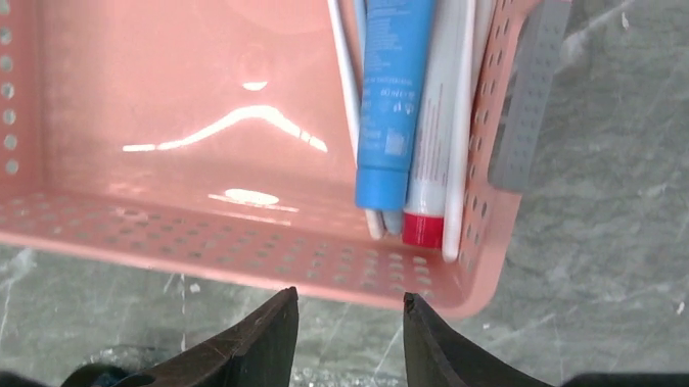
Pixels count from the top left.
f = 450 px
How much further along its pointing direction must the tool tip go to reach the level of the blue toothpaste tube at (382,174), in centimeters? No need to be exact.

roughly 10 centimeters

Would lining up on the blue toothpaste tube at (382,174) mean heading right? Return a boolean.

true

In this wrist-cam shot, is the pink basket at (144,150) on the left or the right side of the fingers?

left

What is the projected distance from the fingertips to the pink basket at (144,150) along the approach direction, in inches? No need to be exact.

roughly 6 inches

